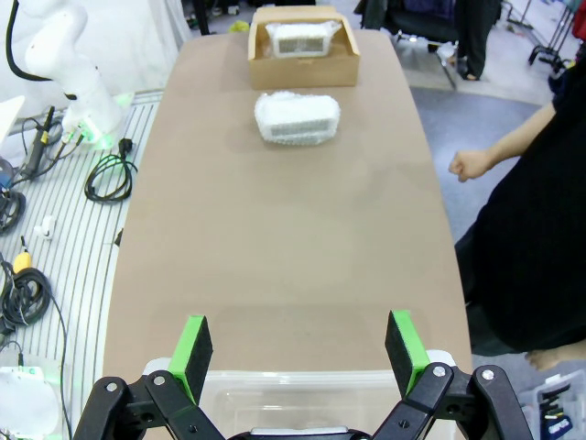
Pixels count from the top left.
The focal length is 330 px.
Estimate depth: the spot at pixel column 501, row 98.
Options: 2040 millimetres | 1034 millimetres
2040 millimetres
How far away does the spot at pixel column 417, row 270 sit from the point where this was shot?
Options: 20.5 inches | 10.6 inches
20.5 inches
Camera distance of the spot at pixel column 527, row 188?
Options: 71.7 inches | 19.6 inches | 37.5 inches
19.6 inches
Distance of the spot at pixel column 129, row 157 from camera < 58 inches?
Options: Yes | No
Yes
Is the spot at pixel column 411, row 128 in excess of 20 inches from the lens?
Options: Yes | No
Yes
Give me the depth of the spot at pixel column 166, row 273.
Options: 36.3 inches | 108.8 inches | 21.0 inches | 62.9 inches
21.0 inches
